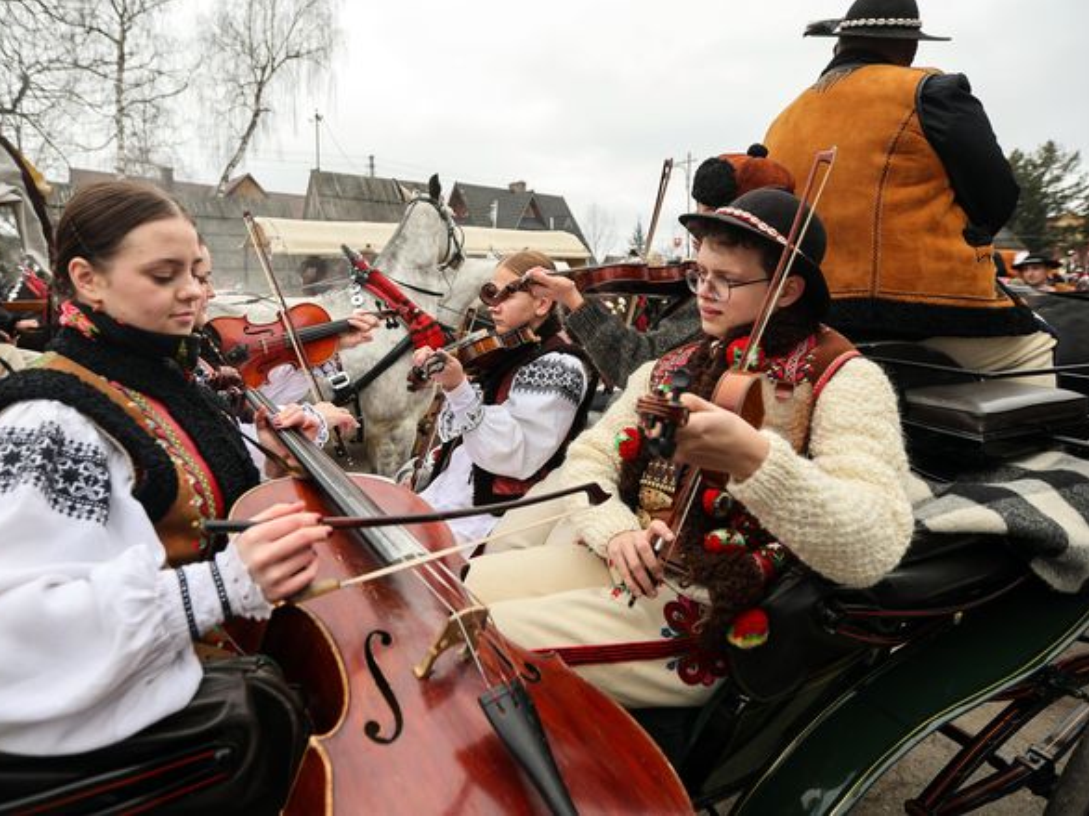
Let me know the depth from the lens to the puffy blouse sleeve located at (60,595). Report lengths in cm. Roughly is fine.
around 82 centimeters

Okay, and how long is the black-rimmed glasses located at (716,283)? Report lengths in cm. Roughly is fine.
around 13 centimeters

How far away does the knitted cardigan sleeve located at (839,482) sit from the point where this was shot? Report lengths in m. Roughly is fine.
around 1.06 meters

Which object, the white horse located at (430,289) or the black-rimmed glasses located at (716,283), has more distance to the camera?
the white horse

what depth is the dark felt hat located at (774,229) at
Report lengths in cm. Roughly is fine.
around 121 centimeters

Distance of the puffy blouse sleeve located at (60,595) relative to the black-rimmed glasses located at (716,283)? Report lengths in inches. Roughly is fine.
around 39 inches

